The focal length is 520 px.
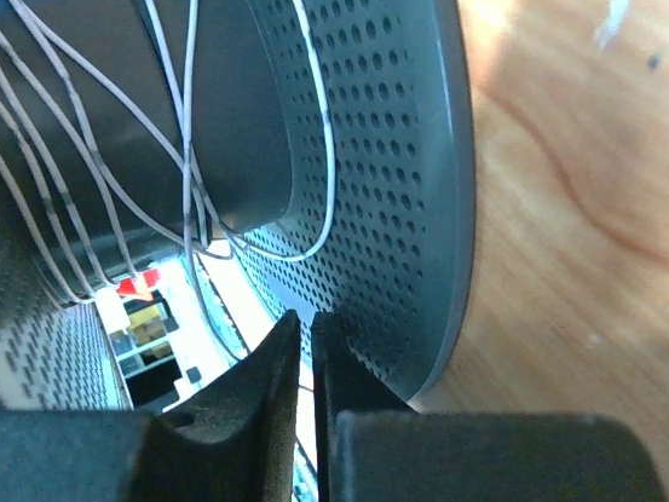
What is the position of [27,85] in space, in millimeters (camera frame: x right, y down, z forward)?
(-65, -35, 109)

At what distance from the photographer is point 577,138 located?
0.057m

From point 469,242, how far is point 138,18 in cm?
8.9

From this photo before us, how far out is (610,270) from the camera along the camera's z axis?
6.0 cm

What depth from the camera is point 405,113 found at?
3.12 inches

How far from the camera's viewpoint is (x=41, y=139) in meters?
0.110

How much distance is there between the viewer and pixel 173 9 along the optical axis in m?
0.115

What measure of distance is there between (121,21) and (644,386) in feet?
0.393

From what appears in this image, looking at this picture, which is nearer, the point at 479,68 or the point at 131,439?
the point at 131,439

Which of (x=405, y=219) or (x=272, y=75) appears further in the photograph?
(x=272, y=75)

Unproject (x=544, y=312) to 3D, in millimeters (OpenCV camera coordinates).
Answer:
(29, 9, 73)

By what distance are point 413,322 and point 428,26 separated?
5.7 cm

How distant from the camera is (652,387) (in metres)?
0.061

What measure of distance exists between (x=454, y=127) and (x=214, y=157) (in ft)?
0.235

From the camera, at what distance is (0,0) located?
10.7cm

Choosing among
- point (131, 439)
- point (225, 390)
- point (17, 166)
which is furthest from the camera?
point (17, 166)

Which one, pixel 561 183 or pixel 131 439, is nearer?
pixel 131 439

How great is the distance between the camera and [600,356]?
0.067 metres

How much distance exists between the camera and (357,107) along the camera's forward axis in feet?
0.299

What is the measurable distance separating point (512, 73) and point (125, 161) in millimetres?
91

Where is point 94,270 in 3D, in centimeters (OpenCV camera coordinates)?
(-6.1, 0.5, 13.1)

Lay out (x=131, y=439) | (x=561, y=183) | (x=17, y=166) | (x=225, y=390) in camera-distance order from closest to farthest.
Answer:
(x=131, y=439)
(x=561, y=183)
(x=225, y=390)
(x=17, y=166)

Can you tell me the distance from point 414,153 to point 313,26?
0.103 feet
